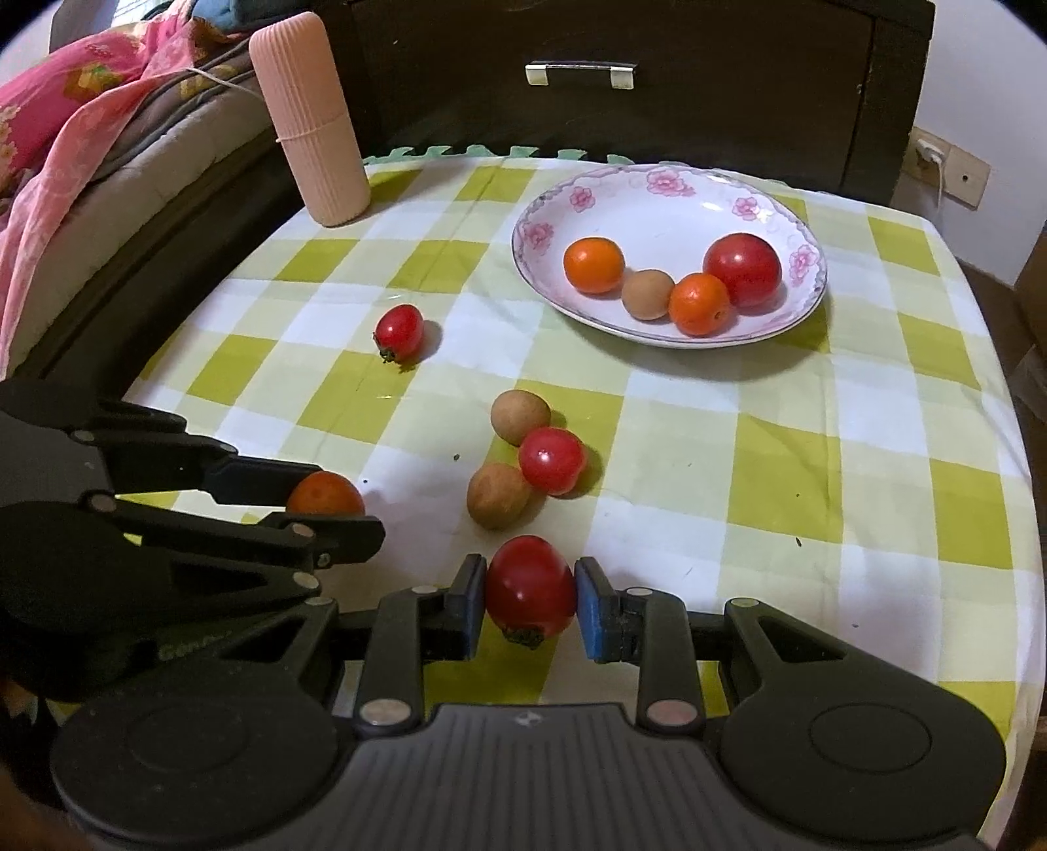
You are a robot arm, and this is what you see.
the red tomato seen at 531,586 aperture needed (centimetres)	2.7
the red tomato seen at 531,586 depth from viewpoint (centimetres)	13.2
